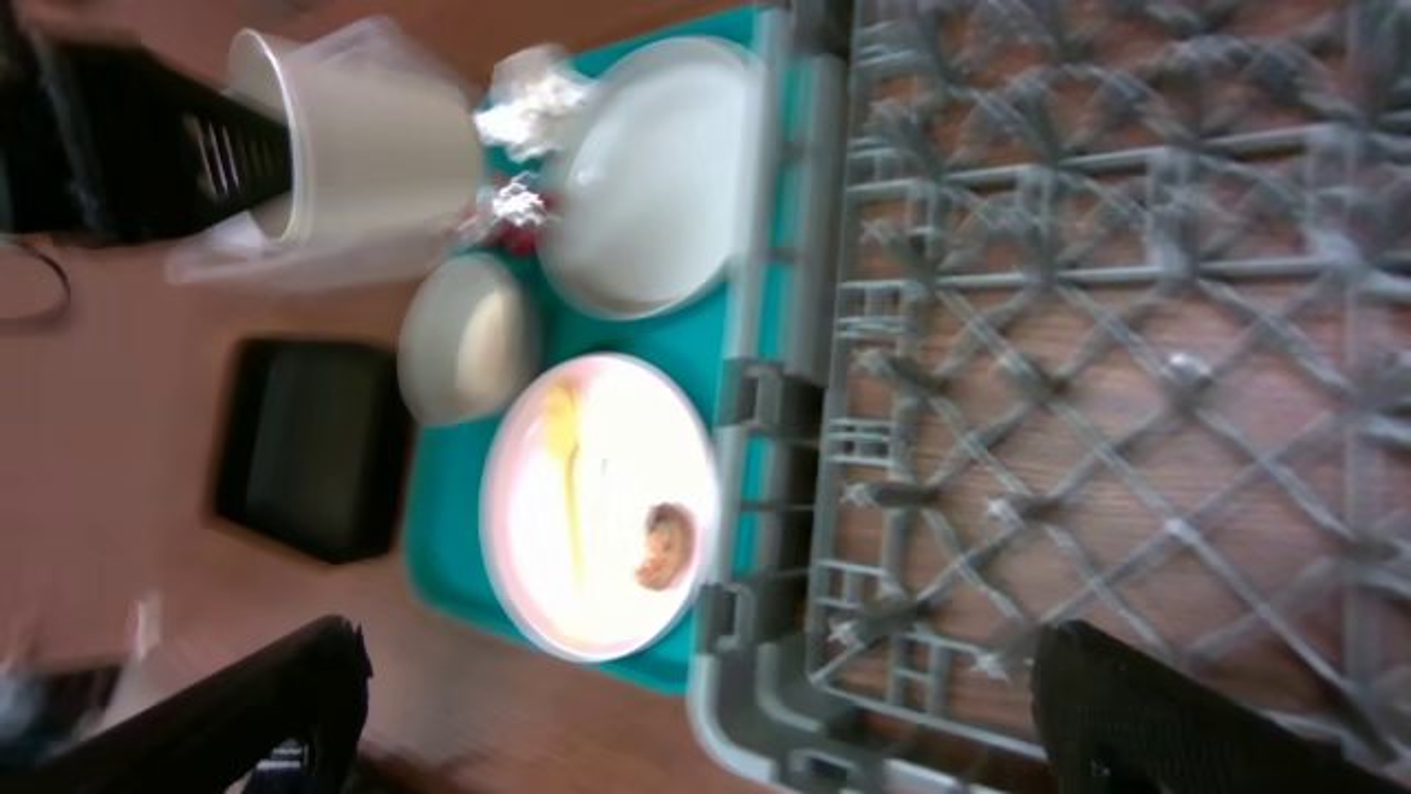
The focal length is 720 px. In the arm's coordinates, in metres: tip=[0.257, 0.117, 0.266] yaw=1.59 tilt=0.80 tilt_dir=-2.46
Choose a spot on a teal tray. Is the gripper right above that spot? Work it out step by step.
Teal tray: at (677, 340)
Where the gripper would land: (1025, 562)
Gap right in the picture: about -0.195 m
Gap up in the picture: about 0.128 m
Picture right, in the arm's axes = (cos(yaw), sin(yaw)) = (cos(1.59), sin(1.59)) = (-0.019, 1.000)
Picture up, in the arm's axes = (-sin(yaw), cos(yaw)) = (-1.000, -0.019)
Move = gap right * picture right + gap up * picture up = -0.195 * (-0.019, 1.000) + 0.128 * (-1.000, -0.019) = (-0.124, -0.197) m
Target = tip + move = (0.257, 0.117) + (-0.124, -0.197) = (0.133, -0.080) m
Distance to move = sqrt((-0.124)^2 + (-0.197)^2) = 0.233 m
Lined up (within 0.02 m)? 0.233 >= 0.02, so no
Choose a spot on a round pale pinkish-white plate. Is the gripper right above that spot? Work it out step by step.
Round pale pinkish-white plate: at (596, 618)
Where the gripper would land: (1025, 562)
Gap right in the picture: about -0.253 m
Gap up in the picture: about -0.043 m
Picture right, in the arm's axes = (cos(yaw), sin(yaw)) = (cos(1.59), sin(1.59)) = (-0.019, 1.000)
Picture up, in the arm's axes = (-sin(yaw), cos(yaw)) = (-1.000, -0.019)
Move = gap right * picture right + gap up * picture up = -0.253 * (-0.019, 1.000) + (-0.043) * (-1.000, -0.019) = (0.048, -0.252) m
Target = tip + move = (0.257, 0.117) + (0.048, -0.252) = (0.305, -0.135) m
Distance to move = sqrt(0.048^2 + (-0.252)^2) = 0.257 m
Lined up (within 0.02 m)? 0.257 >= 0.02, so no
